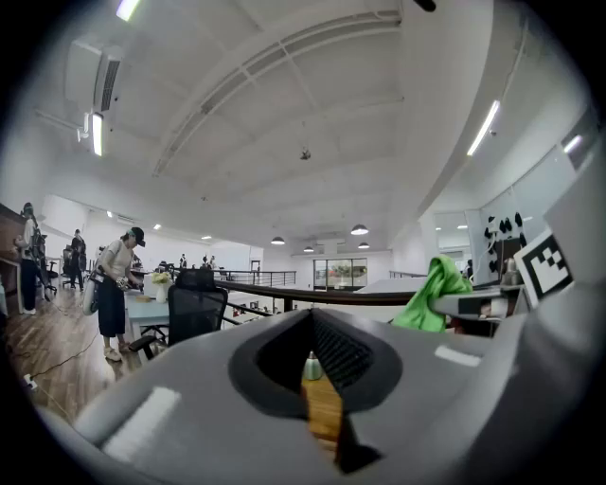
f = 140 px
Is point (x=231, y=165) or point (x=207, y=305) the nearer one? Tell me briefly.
That would be point (x=207, y=305).
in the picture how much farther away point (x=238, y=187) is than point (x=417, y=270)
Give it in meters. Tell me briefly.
The gap is 0.80 m.
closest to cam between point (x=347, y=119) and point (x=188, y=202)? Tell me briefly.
Going with point (x=347, y=119).
